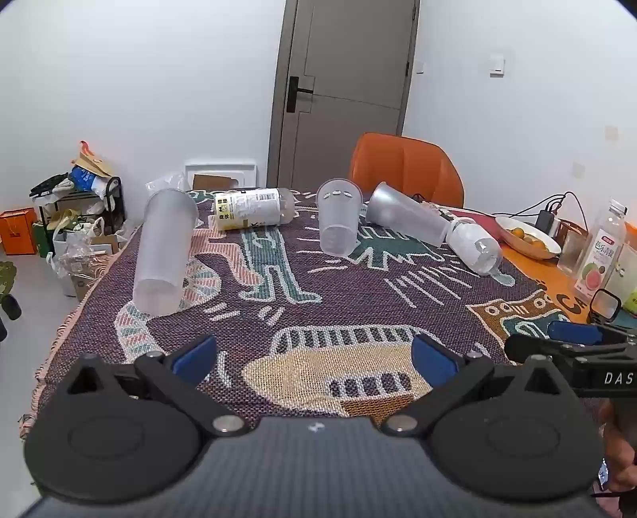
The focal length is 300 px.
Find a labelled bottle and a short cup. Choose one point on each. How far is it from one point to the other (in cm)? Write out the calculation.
Labelled bottle: at (253, 207), depth ≈ 46.0 cm
Short cup: at (339, 217), depth ≈ 44.1 cm
Difference in the image plane ≈ 13.6 cm
Depth difference = 46.0 − 44.1 = 1.9 cm
Distance = √(difference in the image plane² + depth difference²) = √(13.6² + 1.9²) = 13.7 cm
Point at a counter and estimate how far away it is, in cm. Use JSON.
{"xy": [358, 295], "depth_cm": 37.1}
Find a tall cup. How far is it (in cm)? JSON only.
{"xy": [163, 251], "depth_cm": 30.7}
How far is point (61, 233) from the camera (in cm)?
130.7
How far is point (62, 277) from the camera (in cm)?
98.7
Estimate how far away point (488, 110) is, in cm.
108.0
